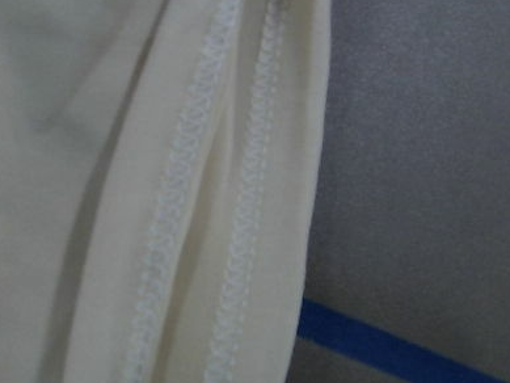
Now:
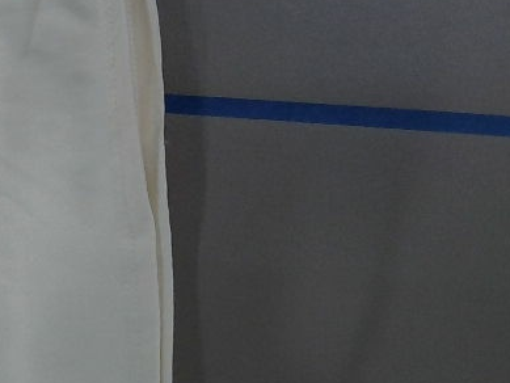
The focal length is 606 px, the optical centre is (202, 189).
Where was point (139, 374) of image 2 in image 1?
out of view
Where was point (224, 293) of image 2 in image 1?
out of view
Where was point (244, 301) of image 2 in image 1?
out of view
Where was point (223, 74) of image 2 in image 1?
[402, 291]
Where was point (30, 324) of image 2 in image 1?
out of view
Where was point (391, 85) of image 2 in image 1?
out of view
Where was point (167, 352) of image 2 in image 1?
out of view
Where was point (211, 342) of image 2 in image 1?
out of view
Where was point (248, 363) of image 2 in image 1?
out of view
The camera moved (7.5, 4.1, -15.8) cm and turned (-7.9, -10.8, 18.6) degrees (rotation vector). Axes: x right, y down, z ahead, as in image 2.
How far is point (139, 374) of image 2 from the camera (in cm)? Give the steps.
In image 1: out of view, so can't triangulate
Estimated depth ≈ 30.8 cm
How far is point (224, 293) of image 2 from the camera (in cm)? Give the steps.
In image 1: out of view, so can't triangulate
Estimated depth ≈ 30.8 cm
